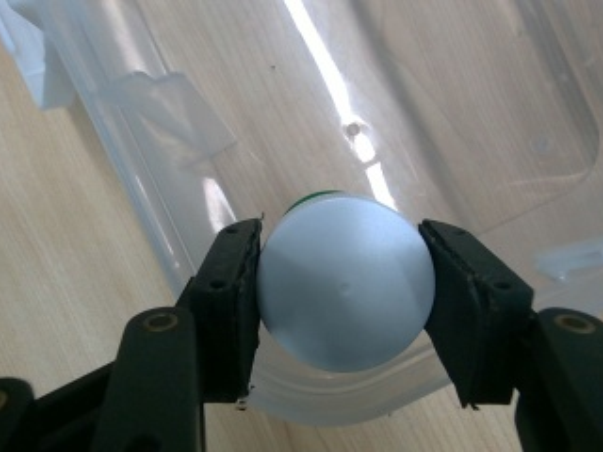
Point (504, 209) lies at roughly 19.9 centimeters from the camera.
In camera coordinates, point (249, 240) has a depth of 9.3 centimeters.
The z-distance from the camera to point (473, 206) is 19.9 centimeters.
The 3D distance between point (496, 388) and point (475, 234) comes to 13.8 centimeters.
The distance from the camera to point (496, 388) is 7.4 centimeters.
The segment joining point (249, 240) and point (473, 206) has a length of 14.4 centimeters.
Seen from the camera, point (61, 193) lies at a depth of 20.2 centimeters.
